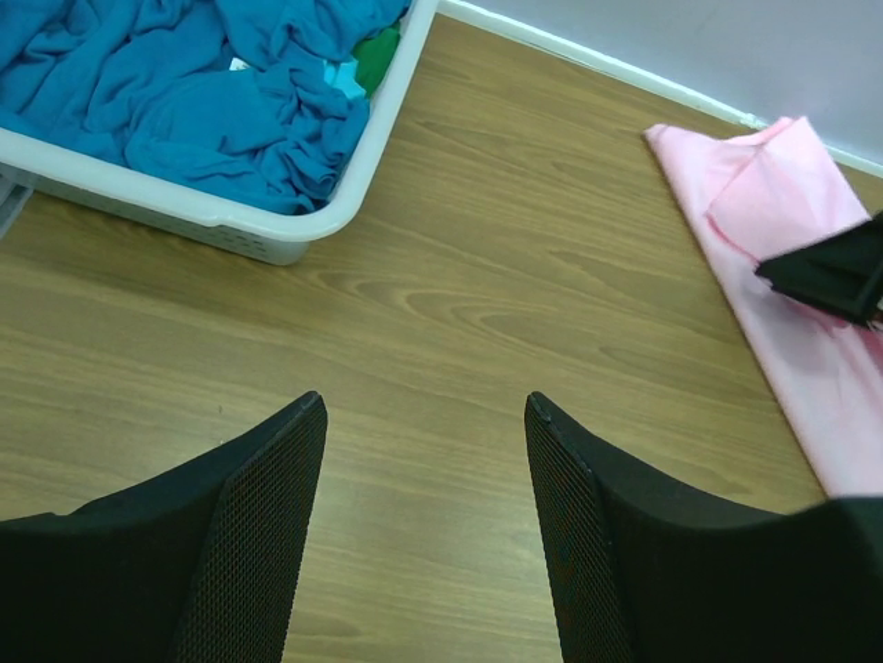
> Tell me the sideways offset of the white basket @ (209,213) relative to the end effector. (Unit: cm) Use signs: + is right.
-10.8
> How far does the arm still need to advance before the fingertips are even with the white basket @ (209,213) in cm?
13.2
